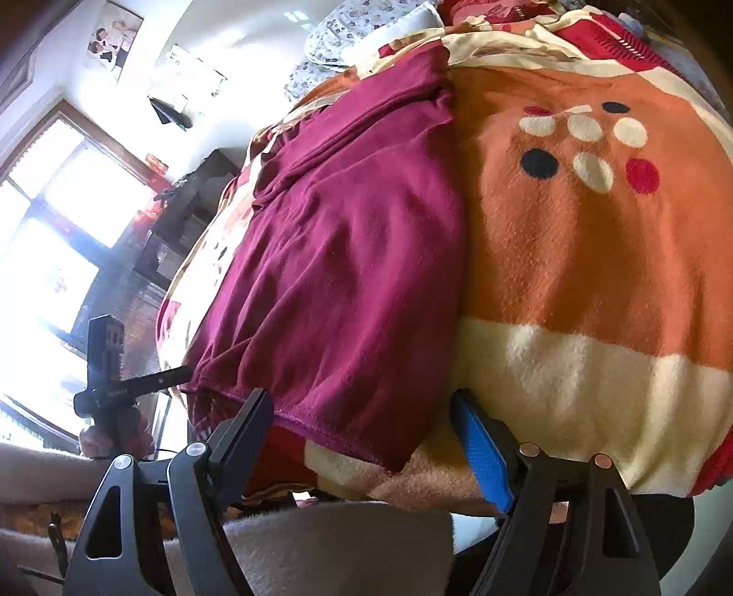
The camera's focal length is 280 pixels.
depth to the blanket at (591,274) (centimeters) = 10
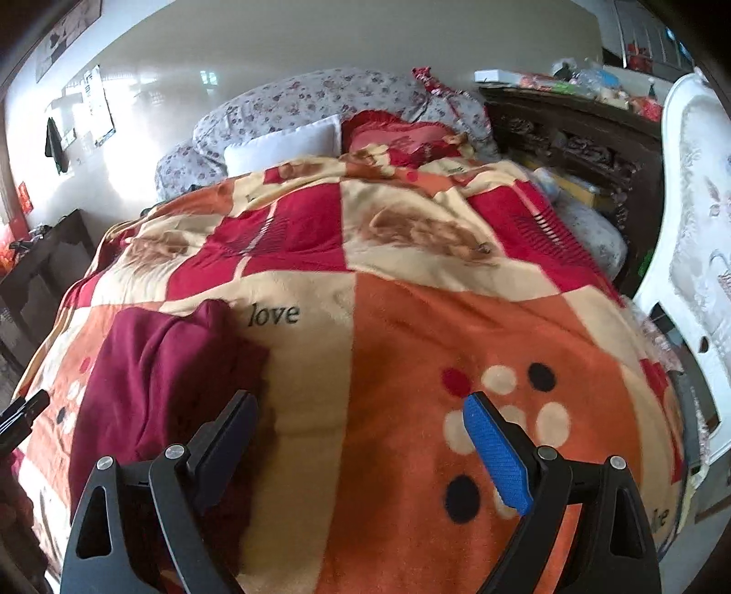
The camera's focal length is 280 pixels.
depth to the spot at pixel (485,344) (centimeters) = 25
